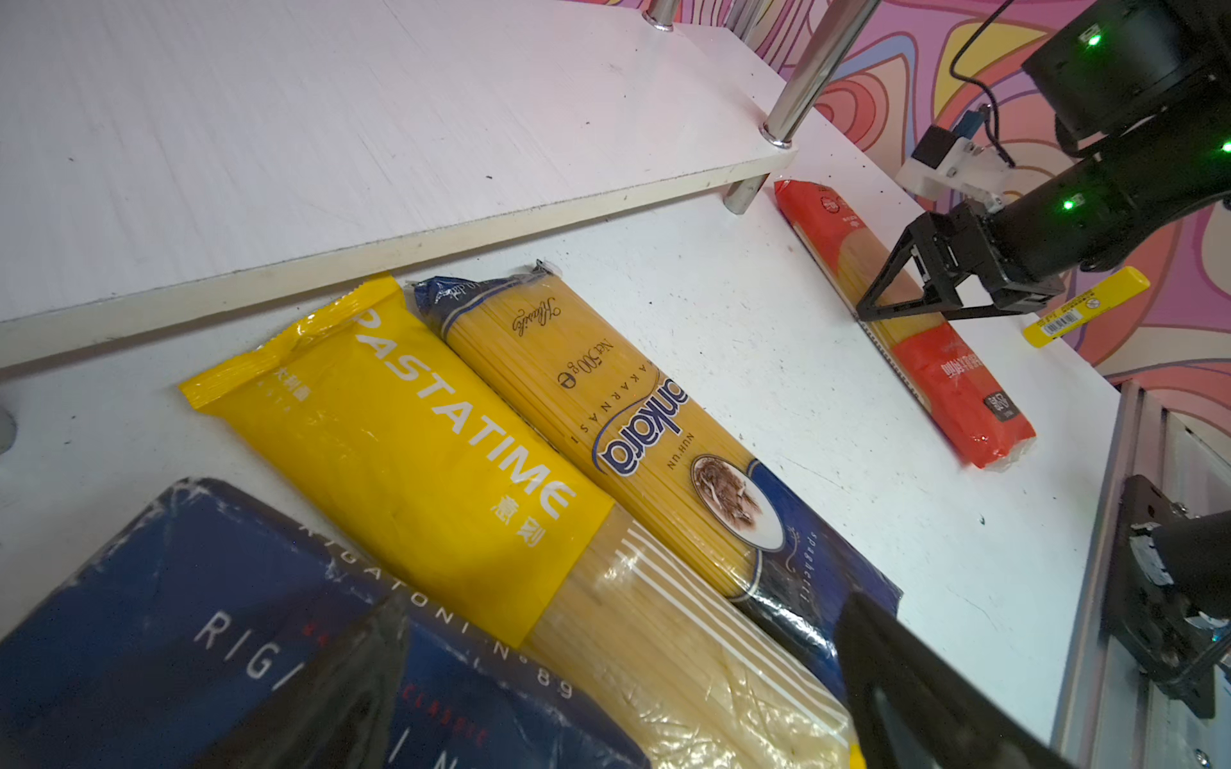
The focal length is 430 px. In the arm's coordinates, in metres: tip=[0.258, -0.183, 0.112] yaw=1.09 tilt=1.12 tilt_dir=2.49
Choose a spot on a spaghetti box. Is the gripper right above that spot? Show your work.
Spaghetti box: at (215, 596)
Going straight down, the gripper lands at: (545, 658)
Offset right in the picture ≈ -0.087 m
Offset up in the picture ≈ 0.007 m
Picture right, in the arm's axes = (cos(yaw), sin(yaw)) = (cos(1.09), sin(1.09)) = (0.462, 0.887)
Picture up, in the arm's axes = (-sin(yaw), cos(yaw)) = (-0.887, 0.462)
Move = offset right * picture right + offset up * picture up = -0.087 * (0.462, 0.887) + 0.007 * (-0.887, 0.462) = (-0.046, -0.074) m
Target = tip + move = (0.258, -0.183) + (-0.046, -0.074) = (0.212, -0.257) m
Distance to move = sqrt((-0.046)^2 + (-0.074)^2) = 0.087 m
Lined up (within 0.02 m)? 0.087 >= 0.02, so no
